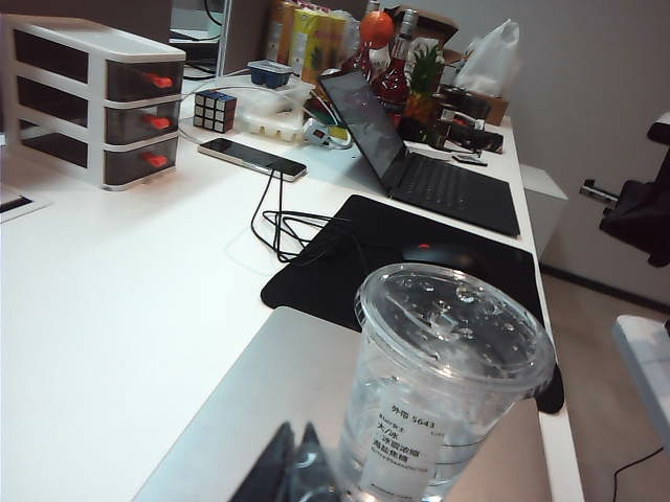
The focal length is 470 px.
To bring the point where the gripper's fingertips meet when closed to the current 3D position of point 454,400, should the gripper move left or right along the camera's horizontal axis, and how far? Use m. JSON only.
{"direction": "right", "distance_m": 0.056}

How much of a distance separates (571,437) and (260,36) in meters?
1.022

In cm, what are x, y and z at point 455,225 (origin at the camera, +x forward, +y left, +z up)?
(73.3, -17.3, 4.1)

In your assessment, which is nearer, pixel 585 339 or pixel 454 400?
pixel 454 400

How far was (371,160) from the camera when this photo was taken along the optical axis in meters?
0.774

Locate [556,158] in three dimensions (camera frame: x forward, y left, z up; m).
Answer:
(2.147, -0.955, 0.422)

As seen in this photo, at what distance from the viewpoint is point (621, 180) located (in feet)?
6.968

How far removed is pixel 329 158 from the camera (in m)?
0.887

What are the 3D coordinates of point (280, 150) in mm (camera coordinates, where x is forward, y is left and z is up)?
(856, 115, 184)

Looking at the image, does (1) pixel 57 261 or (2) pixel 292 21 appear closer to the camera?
(1) pixel 57 261

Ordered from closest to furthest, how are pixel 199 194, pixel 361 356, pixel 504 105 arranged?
pixel 361 356
pixel 199 194
pixel 504 105

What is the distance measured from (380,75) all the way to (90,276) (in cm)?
79.8

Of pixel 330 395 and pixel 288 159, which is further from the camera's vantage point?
pixel 288 159

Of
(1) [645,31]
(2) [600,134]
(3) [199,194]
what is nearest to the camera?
(3) [199,194]

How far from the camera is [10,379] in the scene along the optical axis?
0.996 feet

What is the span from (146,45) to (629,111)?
81.07 inches

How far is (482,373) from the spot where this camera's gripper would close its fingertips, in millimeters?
118

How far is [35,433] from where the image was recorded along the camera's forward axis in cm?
27.5

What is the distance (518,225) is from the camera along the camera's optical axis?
2.576 ft

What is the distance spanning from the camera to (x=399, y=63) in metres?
1.023

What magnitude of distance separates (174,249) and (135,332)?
0.444 feet

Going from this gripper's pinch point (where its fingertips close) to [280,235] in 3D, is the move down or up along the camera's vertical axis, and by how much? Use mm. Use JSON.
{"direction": "up", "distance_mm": 57}

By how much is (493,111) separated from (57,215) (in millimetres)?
1535

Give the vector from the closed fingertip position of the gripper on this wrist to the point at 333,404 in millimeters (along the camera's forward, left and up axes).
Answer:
(231, -2, -66)

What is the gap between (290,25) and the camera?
1.057 meters

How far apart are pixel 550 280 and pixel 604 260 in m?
0.262

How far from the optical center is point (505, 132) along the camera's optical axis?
1.653 metres
